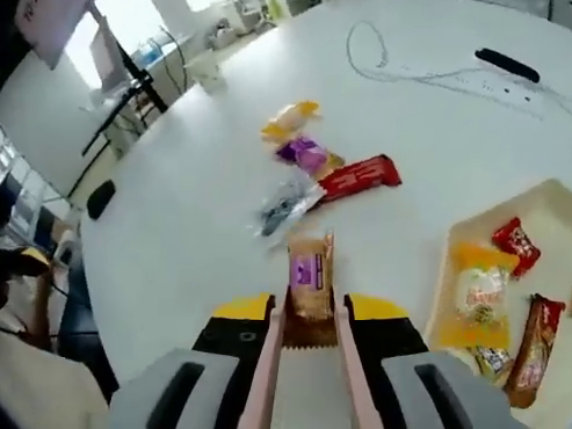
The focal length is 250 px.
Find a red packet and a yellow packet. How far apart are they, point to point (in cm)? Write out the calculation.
Red packet: at (359, 175), depth ≈ 22.2 cm
Yellow packet: at (289, 117), depth ≈ 29.8 cm
Offset in the image plane ≈ 10.2 cm
Depth offset = 29.8 − 22.2 = 7.6 cm
Total distance = √(offset in the image plane² + depth offset²) = √(10.2² + 7.6²) = 12.7 cm
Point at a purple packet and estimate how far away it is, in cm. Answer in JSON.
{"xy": [306, 154], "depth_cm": 24.6}
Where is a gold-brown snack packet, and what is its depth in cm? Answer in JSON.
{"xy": [309, 282], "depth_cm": 12.5}
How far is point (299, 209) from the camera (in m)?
0.216
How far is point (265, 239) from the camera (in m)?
0.215
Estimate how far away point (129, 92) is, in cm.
53.2
